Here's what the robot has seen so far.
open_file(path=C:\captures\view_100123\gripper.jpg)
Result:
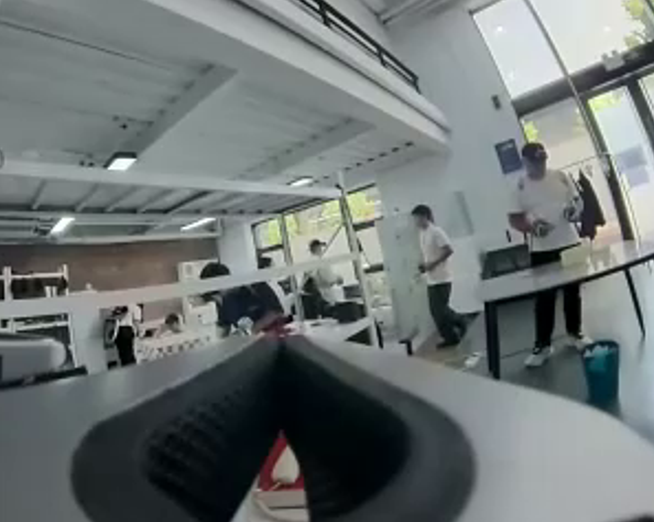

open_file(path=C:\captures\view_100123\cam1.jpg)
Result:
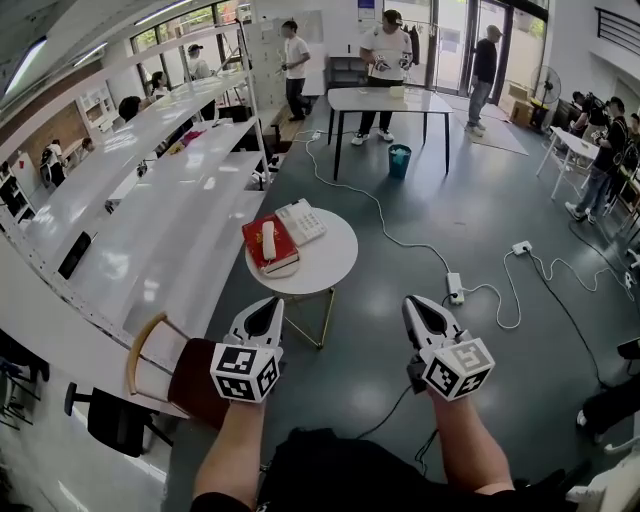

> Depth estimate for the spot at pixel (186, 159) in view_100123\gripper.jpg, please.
Close to 3.54 metres.
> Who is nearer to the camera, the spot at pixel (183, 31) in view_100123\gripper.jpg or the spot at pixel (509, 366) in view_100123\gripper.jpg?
the spot at pixel (183, 31) in view_100123\gripper.jpg
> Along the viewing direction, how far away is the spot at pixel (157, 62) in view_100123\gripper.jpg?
Approximately 1.76 metres.
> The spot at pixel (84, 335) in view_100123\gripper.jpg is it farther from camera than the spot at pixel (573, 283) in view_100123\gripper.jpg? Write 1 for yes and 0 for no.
1
